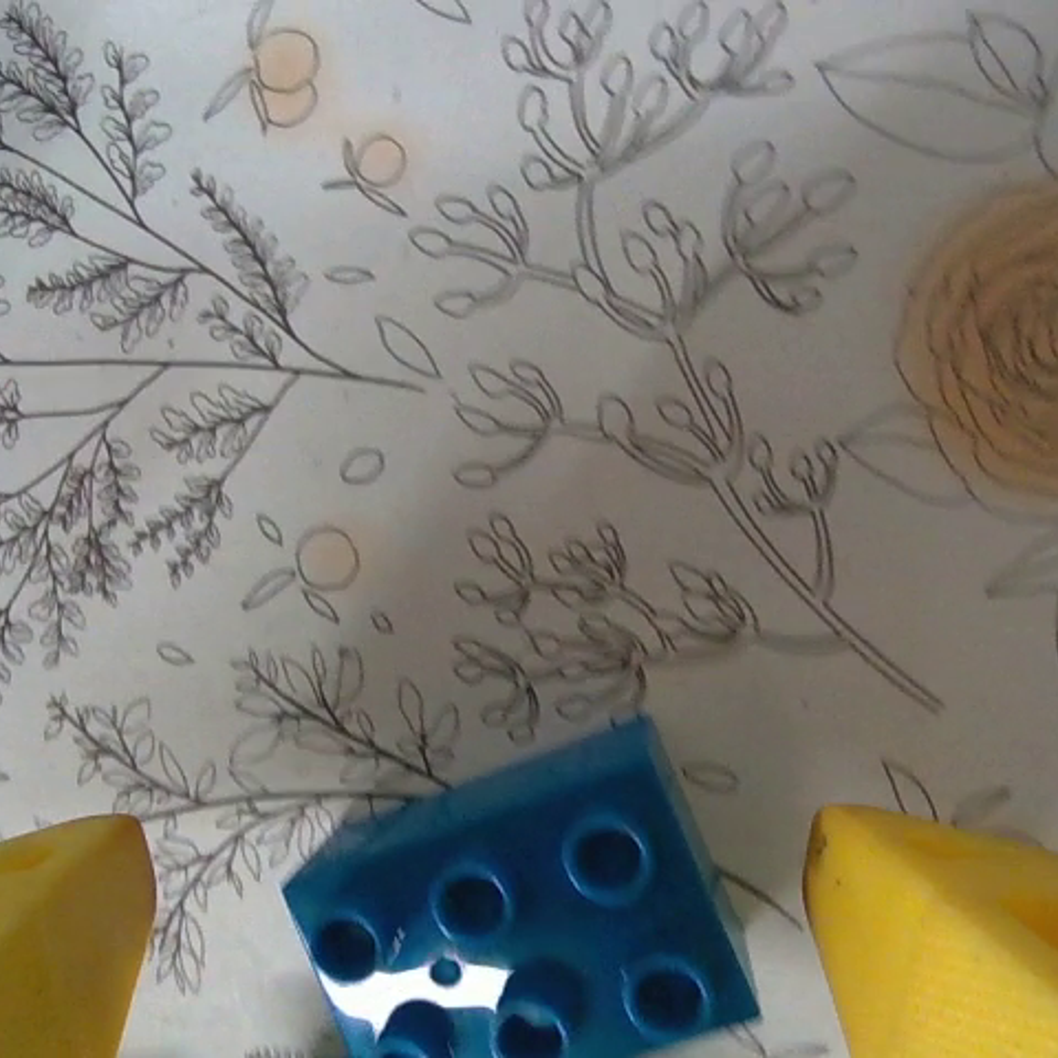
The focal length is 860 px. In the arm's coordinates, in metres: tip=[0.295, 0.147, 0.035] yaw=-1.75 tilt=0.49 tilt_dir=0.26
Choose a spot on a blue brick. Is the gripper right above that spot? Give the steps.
Blue brick: pixel (519, 915)
Where the gripper would land: (485, 847)
Error right in the image ≈ 0.004 m
Error up in the image ≈ -0.007 m
Image right, in the arm's axes = (cos(yaw), sin(yaw)) = (cos(-1.75), sin(-1.75)) = (-0.178, -0.984)
Image up, in the arm's axes = (-sin(yaw), cos(yaw)) = (0.984, -0.178)
Move = error right * image right + error up * image up = 0.004 * (-0.178, -0.984) + (-0.007) * (0.984, -0.178) = (-0.008, -0.003) m
Target = tip + move = (0.295, 0.147) + (-0.008, -0.003) = (0.287, 0.144) m
Distance to move = sqrt((-0.008)^2 + (-0.003)^2) = 0.009 m
Lined up (within 0.02 m)? 0.009 < 0.02, so yes
